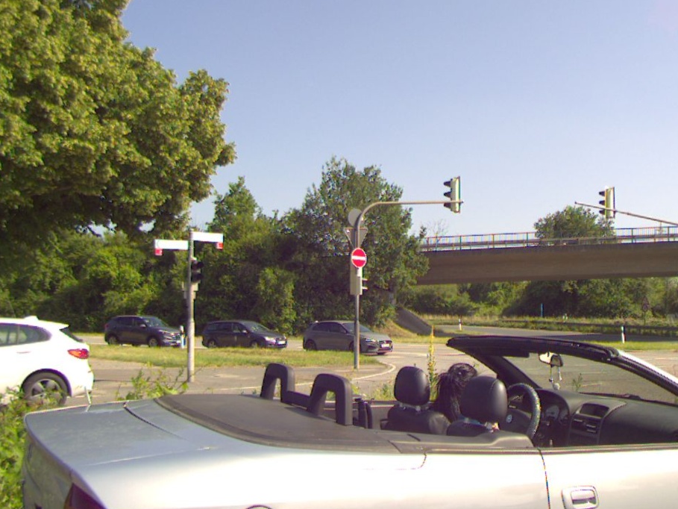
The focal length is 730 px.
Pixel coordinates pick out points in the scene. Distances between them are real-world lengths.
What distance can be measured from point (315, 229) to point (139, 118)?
1288 inches

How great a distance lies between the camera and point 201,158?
70.7 ft

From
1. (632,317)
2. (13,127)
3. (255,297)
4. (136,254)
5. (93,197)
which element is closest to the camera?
(13,127)

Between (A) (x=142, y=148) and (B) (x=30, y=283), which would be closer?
(A) (x=142, y=148)

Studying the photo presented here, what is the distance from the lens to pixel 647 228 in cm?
5297

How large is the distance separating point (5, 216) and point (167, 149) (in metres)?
5.56

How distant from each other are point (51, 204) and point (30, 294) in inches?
1564

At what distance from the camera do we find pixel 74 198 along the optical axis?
21.1 meters

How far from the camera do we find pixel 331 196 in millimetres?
48409

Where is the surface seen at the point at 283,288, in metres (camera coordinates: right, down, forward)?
(-3.58, 2.16, 47.79)

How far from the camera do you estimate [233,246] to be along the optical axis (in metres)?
50.0

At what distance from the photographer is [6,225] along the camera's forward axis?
2167cm

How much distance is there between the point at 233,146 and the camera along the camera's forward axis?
76.8ft

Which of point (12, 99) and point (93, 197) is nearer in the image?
point (12, 99)

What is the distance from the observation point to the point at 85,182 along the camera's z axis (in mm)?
19346

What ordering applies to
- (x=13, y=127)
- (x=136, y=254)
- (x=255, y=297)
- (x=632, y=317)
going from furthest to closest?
(x=632, y=317)
(x=136, y=254)
(x=255, y=297)
(x=13, y=127)

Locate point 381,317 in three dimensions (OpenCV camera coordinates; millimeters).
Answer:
(3036, 4357, 52054)

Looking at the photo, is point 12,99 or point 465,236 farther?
point 465,236

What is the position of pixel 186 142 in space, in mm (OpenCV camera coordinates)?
(-4225, -2987, 20871)

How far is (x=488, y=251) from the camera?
5639 centimetres

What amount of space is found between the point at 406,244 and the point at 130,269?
67.7 ft

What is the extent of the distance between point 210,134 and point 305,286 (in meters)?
28.6

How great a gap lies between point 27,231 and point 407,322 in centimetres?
3926
